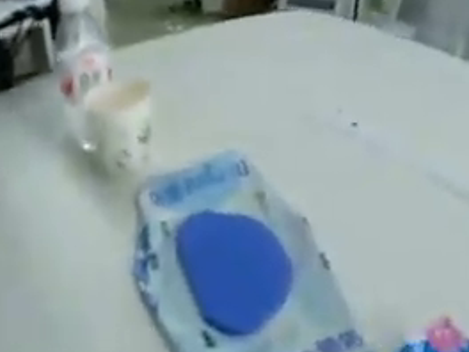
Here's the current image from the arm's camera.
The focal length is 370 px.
- If the robot must push one through a tight opening, which is the riskier choice, the wipes pack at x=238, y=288 or the cup?
- The wipes pack
- Which image half, left or right, should the arm drop a lid in so it shares a side with the cup?
- Left
- In a horizontally flipped, selfie-style version of this photo, is the cup on the left or right?
- Right
- If the robot must push one through a tight opening, which is the riskier choice, the wipes pack or the cup?
- The wipes pack
